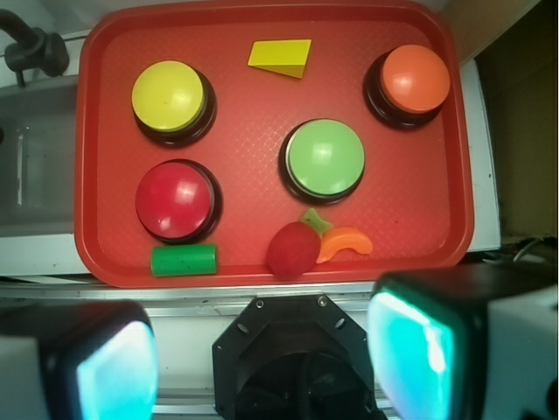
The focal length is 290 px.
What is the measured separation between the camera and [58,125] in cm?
29.4

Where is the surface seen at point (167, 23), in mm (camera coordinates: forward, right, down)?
(298, -106, -206)

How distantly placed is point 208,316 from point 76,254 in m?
0.150

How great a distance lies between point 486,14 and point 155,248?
0.384 metres

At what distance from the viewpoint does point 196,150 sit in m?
0.295

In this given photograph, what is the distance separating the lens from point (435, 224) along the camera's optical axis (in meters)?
0.293

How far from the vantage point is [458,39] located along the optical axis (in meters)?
0.284

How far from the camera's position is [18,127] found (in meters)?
0.294

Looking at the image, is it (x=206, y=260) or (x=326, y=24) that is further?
(x=326, y=24)

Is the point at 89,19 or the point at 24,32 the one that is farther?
the point at 89,19

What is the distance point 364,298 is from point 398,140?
16.6 centimetres

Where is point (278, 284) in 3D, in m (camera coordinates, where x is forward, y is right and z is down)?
(0.279, 0.012, 0.068)

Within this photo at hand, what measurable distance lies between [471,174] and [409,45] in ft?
0.468

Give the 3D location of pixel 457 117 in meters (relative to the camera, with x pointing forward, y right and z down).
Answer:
(0.285, 0.198, -0.099)

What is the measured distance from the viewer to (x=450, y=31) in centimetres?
28.9

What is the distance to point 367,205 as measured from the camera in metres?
0.293

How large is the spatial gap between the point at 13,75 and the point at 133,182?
201mm

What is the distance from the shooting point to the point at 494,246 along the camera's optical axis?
0.296m

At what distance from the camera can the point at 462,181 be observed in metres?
0.282

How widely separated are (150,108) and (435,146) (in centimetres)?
28.9
